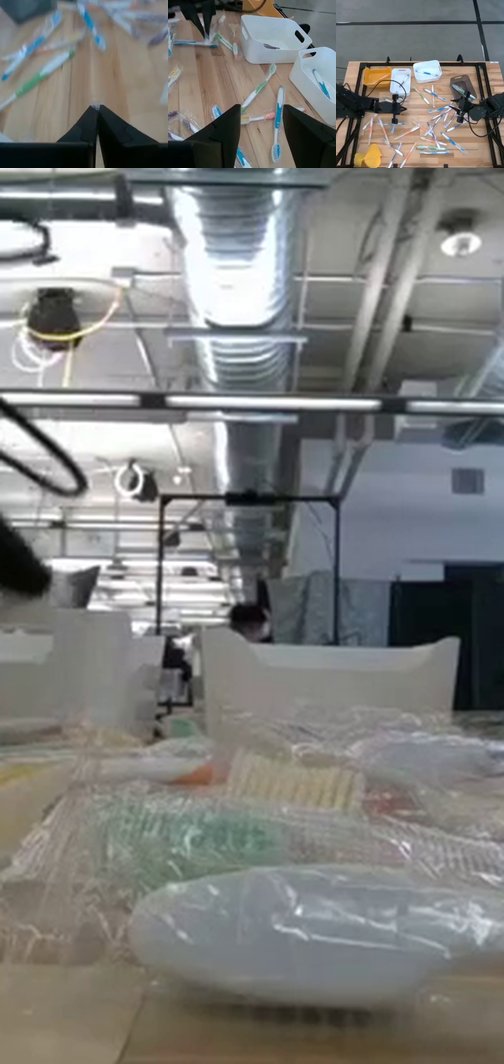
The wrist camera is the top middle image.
**Would the tool's pointing direction hit within 2 inches of the blue-handled toothbrush seen at <278, 118>?**
No.

**What's the camera depth reading for the blue-handled toothbrush seen at <278, 118>? Use inches. Number only.**
12.6

